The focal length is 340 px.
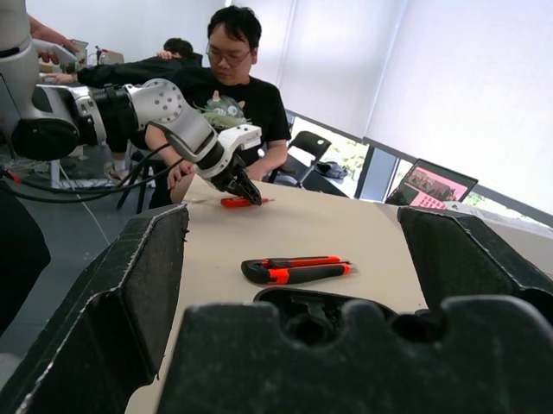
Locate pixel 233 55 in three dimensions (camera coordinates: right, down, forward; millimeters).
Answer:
(-112, -422, 962)

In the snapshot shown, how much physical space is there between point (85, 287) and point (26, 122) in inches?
13.44

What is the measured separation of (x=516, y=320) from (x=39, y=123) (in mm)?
392

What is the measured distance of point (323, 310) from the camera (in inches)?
12.30

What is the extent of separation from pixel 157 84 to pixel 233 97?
0.65 m

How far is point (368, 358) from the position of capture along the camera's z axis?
1.66 inches

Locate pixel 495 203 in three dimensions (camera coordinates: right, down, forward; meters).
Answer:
(0.617, -0.003, 0.940)

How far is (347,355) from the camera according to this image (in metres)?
0.04

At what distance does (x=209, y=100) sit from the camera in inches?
40.20

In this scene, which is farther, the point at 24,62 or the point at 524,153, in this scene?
the point at 524,153

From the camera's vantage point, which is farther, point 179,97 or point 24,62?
point 179,97

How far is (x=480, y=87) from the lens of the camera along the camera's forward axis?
41.75 inches

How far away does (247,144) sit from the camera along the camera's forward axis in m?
0.54

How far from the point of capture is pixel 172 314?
8.1 centimetres

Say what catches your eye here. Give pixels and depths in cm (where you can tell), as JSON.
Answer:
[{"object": "tester", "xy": [231, 202], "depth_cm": 54.5}, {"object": "person", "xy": [225, 94], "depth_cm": 103.5}, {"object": "case", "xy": [320, 316]}, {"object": "knife", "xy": [293, 269], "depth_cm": 38.7}]

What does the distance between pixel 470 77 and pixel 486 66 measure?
56mm

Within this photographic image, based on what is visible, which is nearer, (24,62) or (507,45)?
(24,62)

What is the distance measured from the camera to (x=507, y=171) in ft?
3.08
